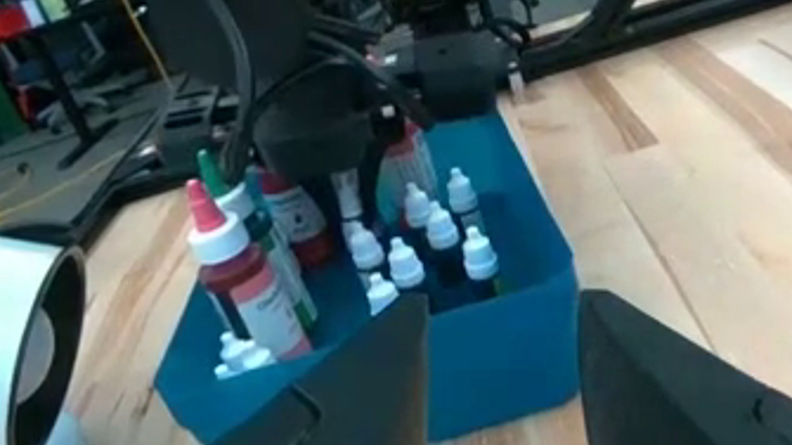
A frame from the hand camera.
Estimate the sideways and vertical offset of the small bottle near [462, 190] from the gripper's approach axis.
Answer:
right: 0.2 cm / down: 9.8 cm
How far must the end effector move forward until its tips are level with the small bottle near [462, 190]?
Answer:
33.5 cm
